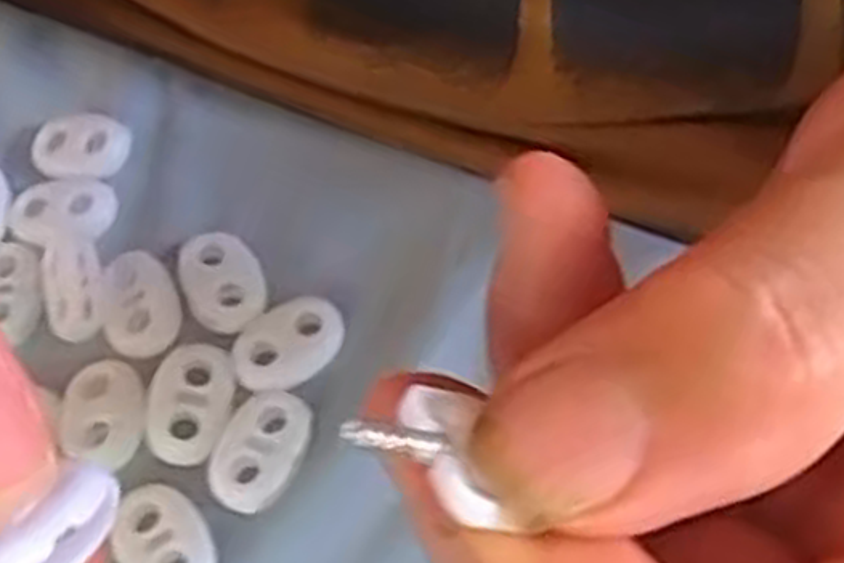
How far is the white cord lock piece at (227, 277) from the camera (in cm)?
23.3
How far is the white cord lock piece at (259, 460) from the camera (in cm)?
21.3
